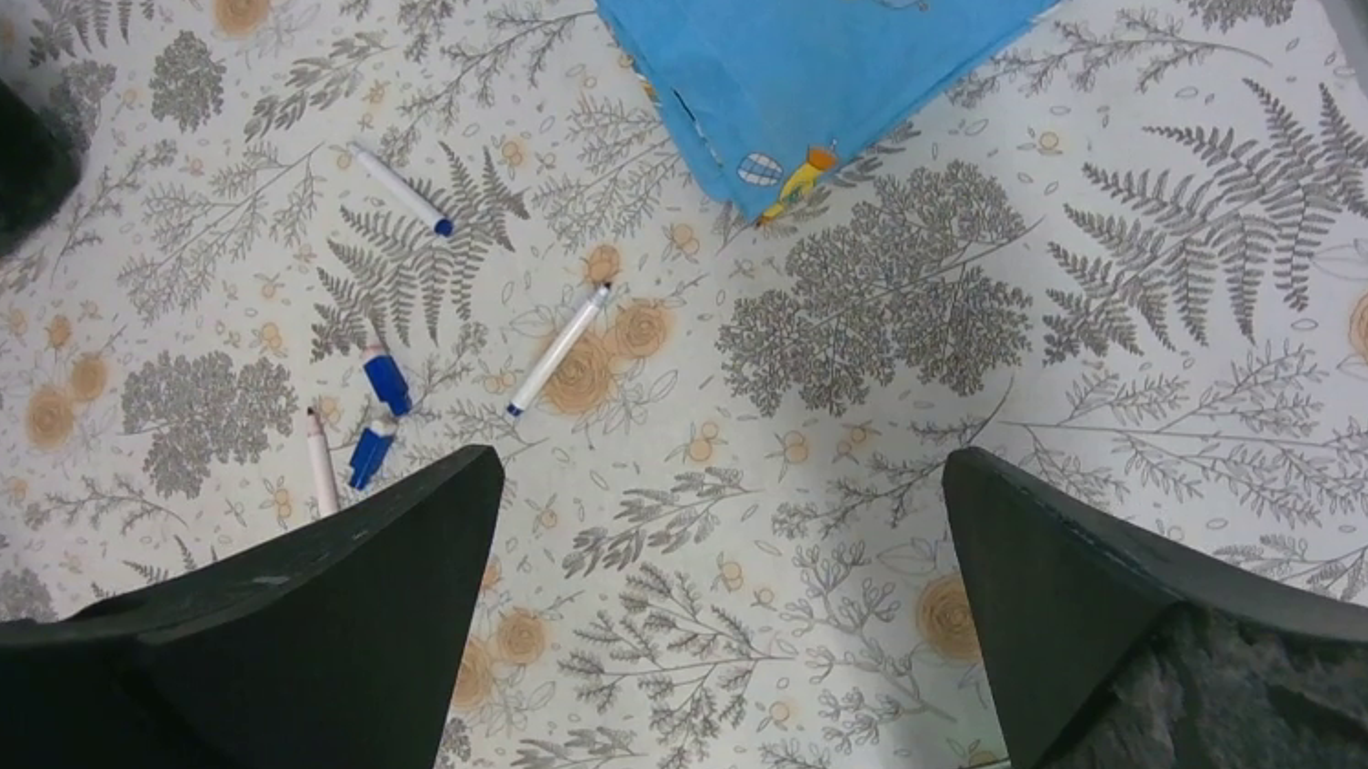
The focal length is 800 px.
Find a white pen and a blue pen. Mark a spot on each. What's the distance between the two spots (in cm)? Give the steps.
White pen: at (596, 301), depth ≈ 39.9 cm
Blue pen: at (376, 442), depth ≈ 42.3 cm
Gap in the image plane ≈ 14.3 cm
Depth gap = 42.3 - 39.9 = 2.4 cm
Distance = sqrt(gap in the image plane^2 + depth gap^2) = sqrt(14.3^2 + 2.4^2) = 14.5 cm
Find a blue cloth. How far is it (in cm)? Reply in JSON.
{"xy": [801, 24], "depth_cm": 36.4}
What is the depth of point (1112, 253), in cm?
34.4
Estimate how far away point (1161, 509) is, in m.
0.34
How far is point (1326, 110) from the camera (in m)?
0.32
